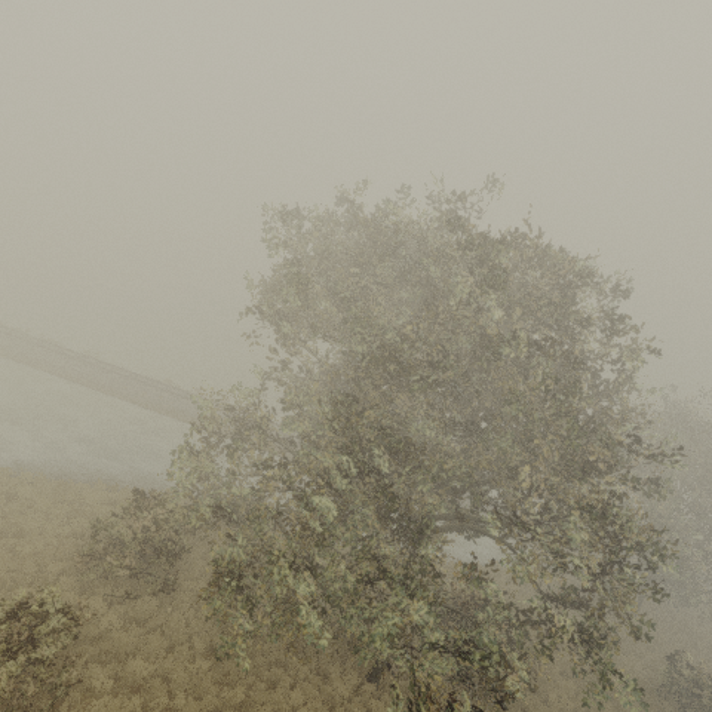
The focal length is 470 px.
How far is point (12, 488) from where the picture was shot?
19450 millimetres

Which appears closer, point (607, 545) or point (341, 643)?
point (607, 545)

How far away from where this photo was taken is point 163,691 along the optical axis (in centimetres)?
1294

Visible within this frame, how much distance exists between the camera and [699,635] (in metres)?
28.9

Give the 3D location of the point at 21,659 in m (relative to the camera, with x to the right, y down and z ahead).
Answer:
(-6.92, 6.26, 11.09)

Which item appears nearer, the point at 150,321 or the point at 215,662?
the point at 215,662

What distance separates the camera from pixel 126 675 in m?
13.5

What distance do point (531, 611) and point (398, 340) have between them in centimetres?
876

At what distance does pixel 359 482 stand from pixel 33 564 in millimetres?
11004

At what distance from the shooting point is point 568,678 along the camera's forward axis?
20.3m

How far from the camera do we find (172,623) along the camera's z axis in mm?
15283

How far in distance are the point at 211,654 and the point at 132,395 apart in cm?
2392

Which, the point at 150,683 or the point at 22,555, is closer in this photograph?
the point at 150,683

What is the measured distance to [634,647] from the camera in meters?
24.1

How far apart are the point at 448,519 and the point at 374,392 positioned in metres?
5.11

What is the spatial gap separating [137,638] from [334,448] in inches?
313

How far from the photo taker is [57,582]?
15.4 m

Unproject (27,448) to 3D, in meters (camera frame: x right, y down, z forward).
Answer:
(-15.27, 4.18, 24.00)

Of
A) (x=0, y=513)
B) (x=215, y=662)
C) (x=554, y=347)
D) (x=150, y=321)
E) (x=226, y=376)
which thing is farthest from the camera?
(x=150, y=321)

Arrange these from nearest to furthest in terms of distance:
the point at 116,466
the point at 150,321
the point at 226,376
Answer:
the point at 116,466 < the point at 226,376 < the point at 150,321
